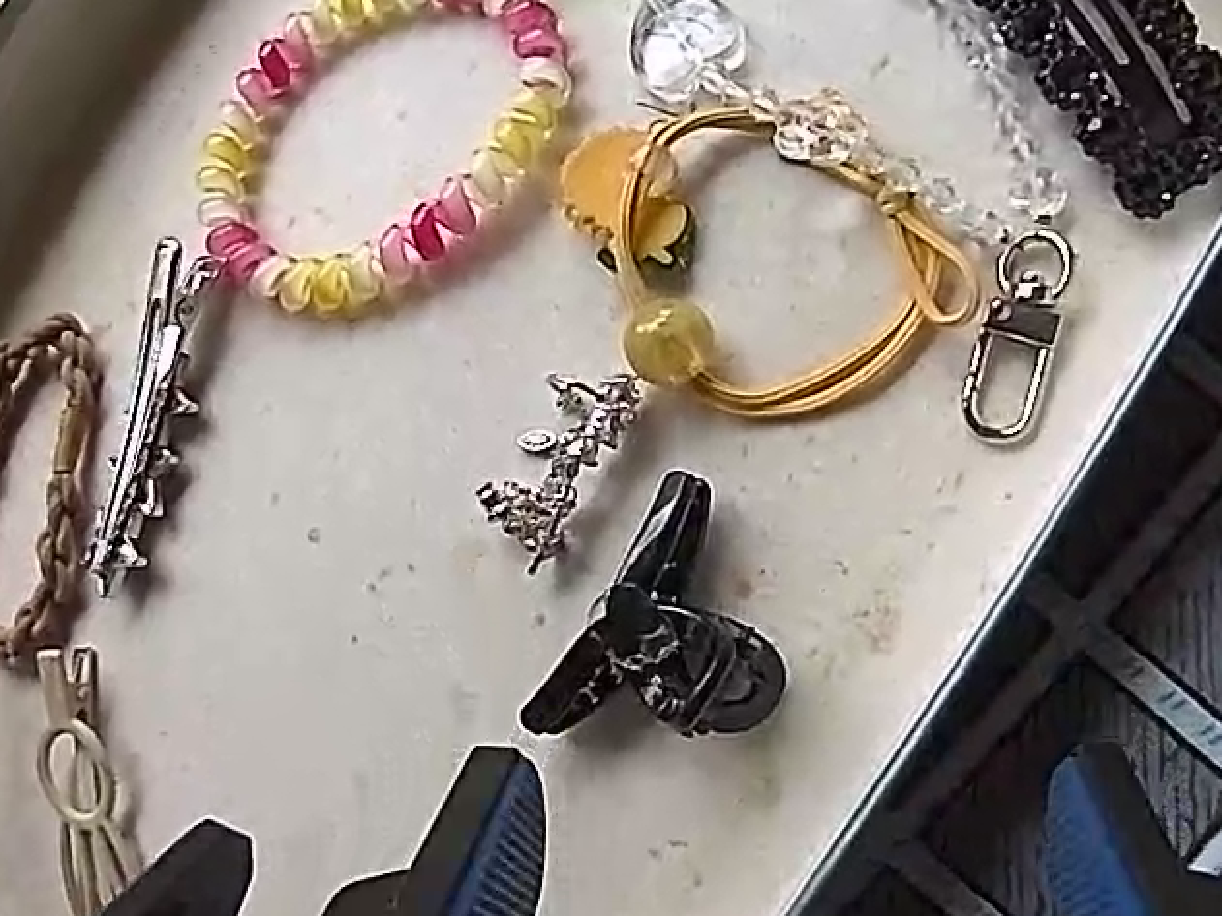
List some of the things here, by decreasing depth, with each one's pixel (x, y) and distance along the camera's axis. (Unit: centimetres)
- silver hair clip: [161, 363]; 19.1 cm
- silver hair clip: [597, 417]; 18.0 cm
- black hair claw clip: [696, 669]; 16.3 cm

